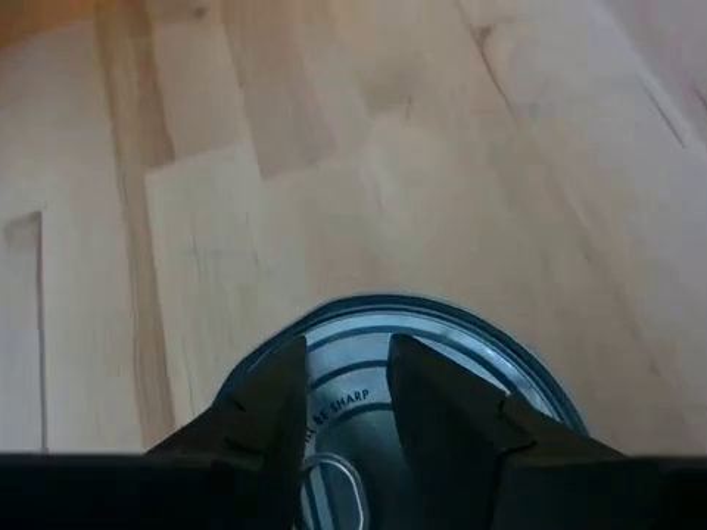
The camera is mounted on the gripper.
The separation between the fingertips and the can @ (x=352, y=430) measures 2 centimetres.
